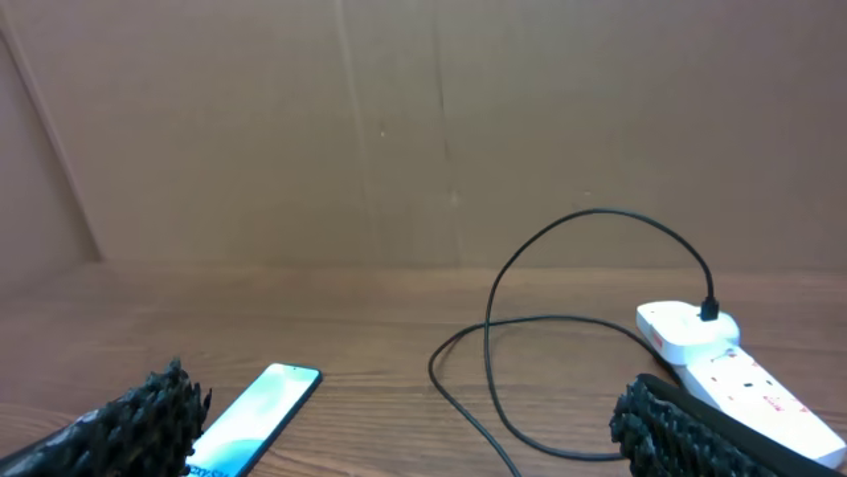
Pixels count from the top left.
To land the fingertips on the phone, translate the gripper 181 millimetres to the left, 280 millimetres down and 218 millimetres forward.
